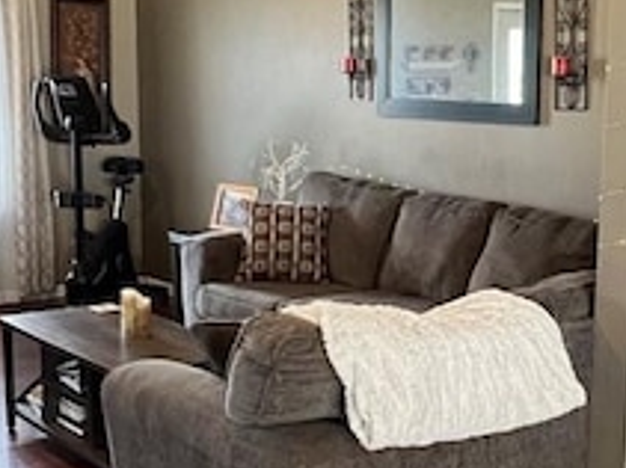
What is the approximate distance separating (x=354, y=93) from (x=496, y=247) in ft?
5.16

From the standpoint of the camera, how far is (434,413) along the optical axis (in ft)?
6.97

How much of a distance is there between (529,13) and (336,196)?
4.81ft

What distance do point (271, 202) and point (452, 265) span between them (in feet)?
4.51

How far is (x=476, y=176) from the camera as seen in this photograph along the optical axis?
4.92 m

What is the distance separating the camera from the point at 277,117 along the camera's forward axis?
6.23 metres

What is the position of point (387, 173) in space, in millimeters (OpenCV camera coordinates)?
(402, -318, 5454)

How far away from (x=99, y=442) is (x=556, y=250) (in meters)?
1.90

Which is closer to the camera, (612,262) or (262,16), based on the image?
(612,262)

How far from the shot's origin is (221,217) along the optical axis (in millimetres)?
6325

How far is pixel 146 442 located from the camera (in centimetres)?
251

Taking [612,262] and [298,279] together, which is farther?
[298,279]

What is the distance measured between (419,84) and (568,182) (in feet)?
3.54

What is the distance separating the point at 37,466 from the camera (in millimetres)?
4008

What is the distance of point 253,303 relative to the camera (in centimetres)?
483

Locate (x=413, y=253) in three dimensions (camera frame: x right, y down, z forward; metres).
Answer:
(0.48, 0.09, 4.84)

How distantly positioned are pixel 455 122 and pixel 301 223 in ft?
3.00

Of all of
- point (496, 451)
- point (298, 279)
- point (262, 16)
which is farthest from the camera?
point (262, 16)

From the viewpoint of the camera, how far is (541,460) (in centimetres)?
239

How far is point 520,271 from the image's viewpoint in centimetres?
421

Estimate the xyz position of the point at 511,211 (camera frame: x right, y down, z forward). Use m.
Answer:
(0.89, -0.10, 4.52)

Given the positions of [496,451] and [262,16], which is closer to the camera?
[496,451]

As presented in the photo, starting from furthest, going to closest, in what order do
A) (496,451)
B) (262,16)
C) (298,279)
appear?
(262,16) → (298,279) → (496,451)
